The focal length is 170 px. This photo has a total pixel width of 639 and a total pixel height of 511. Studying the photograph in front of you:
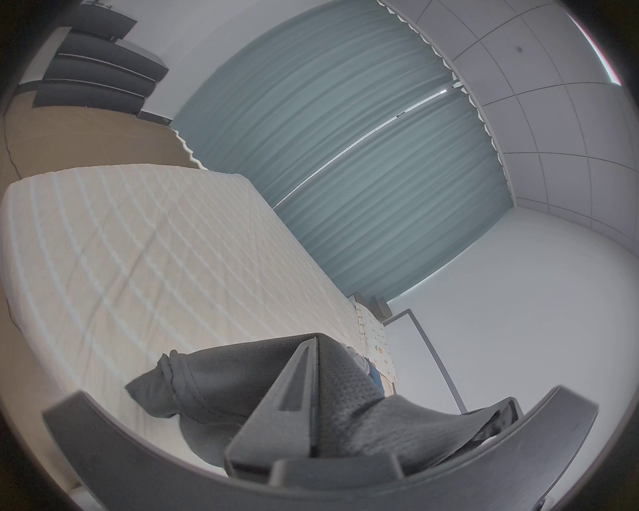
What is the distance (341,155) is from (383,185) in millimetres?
483

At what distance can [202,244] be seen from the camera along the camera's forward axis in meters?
0.525

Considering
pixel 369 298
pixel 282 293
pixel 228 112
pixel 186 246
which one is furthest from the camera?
pixel 369 298

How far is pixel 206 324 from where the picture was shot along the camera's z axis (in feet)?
1.244

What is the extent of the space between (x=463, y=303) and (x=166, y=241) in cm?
206.4

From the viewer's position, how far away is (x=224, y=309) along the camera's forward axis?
0.457m

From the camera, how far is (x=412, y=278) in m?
1.917

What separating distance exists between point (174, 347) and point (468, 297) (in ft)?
6.610

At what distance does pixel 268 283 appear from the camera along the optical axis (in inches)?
28.90

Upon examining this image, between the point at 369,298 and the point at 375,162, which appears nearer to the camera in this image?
the point at 375,162

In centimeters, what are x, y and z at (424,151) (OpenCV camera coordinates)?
(105.5, -103.5, 139.2)

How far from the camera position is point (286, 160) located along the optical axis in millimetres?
1491

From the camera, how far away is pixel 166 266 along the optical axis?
1.185 ft

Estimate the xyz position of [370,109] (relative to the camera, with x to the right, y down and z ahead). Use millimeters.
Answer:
(481, -1360, 1284)

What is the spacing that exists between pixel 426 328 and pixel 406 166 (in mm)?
1567

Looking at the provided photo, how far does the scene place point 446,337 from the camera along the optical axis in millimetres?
1175

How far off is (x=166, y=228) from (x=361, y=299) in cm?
191.6

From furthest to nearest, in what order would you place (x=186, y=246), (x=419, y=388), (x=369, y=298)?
(x=369, y=298) → (x=419, y=388) → (x=186, y=246)

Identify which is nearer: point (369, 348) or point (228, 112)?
point (369, 348)

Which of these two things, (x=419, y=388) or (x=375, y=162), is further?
(x=375, y=162)

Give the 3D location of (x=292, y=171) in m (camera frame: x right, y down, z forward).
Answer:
(-0.252, -0.792, 1.530)

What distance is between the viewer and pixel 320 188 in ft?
5.195

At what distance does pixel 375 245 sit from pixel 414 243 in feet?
1.505
